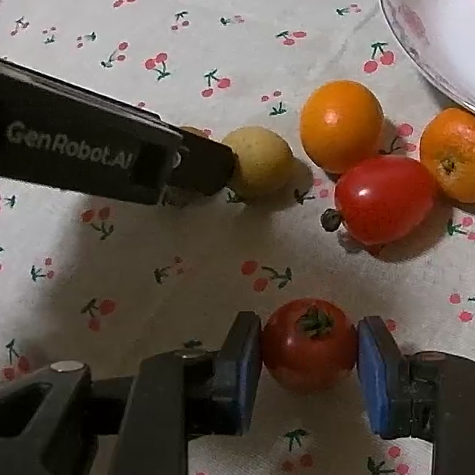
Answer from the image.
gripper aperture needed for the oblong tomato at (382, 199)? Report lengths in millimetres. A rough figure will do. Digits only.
32
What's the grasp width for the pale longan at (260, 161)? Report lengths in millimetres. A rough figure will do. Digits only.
21
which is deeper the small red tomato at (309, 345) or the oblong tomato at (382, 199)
oblong tomato
